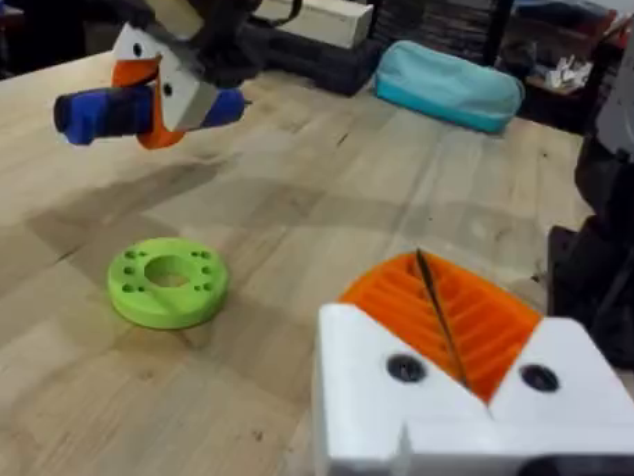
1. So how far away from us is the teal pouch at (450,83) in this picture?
The camera is 0.819 meters from the teal pouch at (450,83).
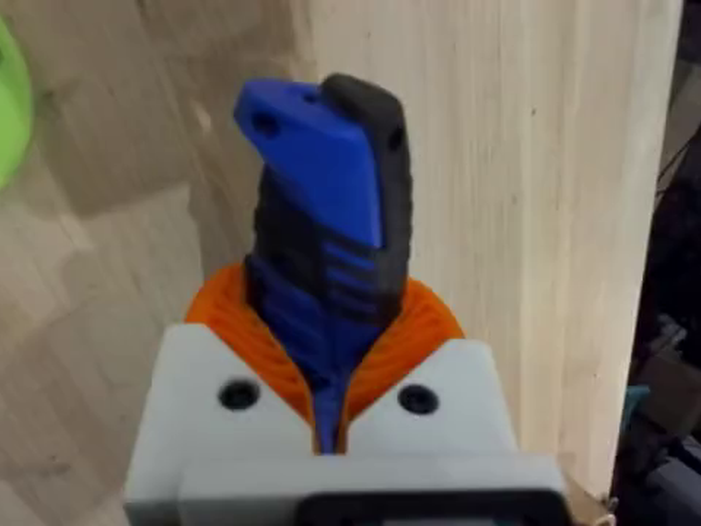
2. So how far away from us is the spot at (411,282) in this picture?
The camera is 0.180 meters from the spot at (411,282).
